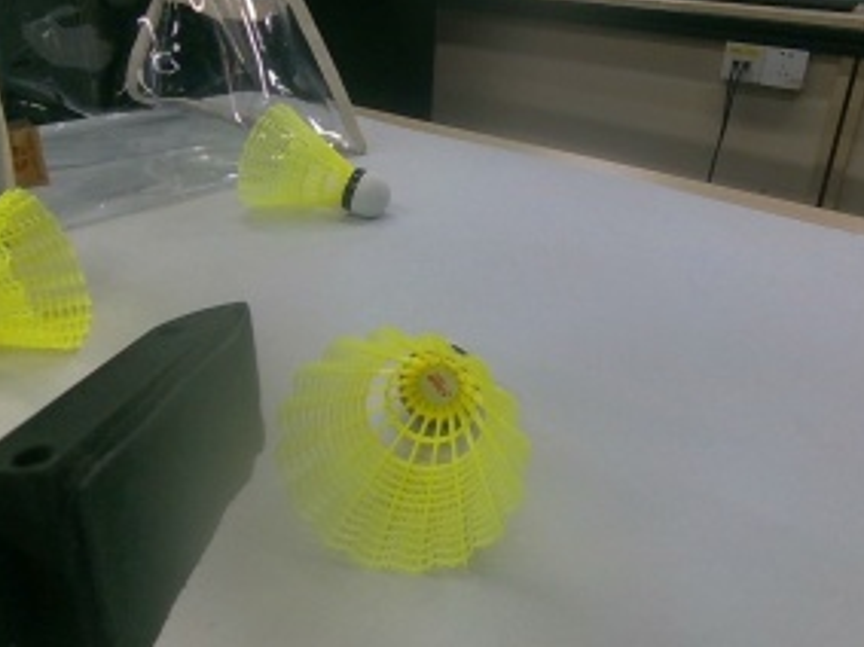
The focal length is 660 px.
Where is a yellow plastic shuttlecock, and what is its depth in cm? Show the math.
Position in the image: (407, 471)
Edge pixels: (282, 437), (522, 463)
Size in pixels = √((522 − 282)² + (463 − 437)²) = 241 px
True size ≈ 6.4 cm
Depth = focal length × true size / size in pixels = 660 × 6.4 / 241 = 17.5 cm
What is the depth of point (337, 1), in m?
1.166
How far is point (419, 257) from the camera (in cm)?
34.9
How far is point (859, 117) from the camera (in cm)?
124.1
